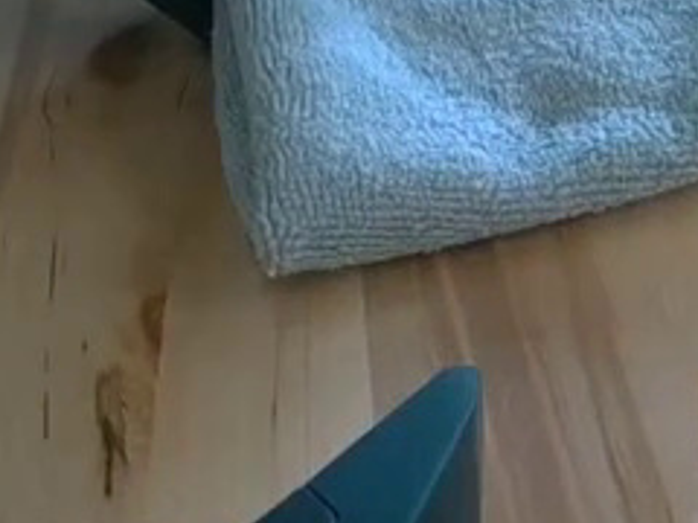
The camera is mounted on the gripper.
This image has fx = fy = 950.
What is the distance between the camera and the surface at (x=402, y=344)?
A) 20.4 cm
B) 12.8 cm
A) 20.4 cm
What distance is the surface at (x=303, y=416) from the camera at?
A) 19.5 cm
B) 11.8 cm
A) 19.5 cm
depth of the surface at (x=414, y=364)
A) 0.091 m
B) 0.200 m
B) 0.200 m
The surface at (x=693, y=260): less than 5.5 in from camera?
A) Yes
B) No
B) No
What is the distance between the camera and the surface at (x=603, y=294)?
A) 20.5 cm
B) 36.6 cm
A) 20.5 cm
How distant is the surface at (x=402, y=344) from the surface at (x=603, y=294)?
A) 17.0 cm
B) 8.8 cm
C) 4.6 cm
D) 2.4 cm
C) 4.6 cm
